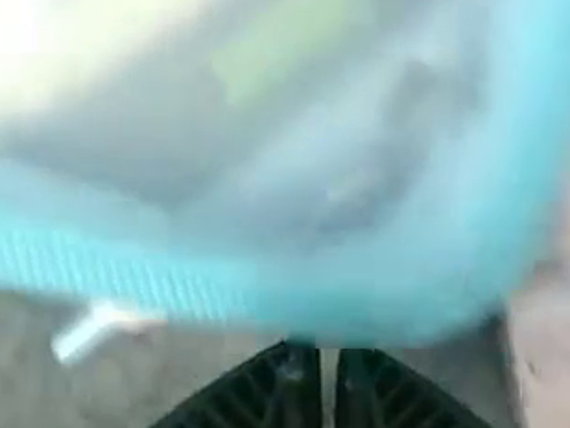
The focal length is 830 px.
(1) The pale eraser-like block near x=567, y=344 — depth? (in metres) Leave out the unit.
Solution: 0.124
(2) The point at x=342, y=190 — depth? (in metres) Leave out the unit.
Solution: 0.126
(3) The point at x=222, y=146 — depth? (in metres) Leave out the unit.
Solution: 0.132
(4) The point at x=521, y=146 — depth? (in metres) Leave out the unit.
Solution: 0.123
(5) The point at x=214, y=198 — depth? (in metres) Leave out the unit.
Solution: 0.129
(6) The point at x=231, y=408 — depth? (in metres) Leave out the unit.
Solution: 0.111
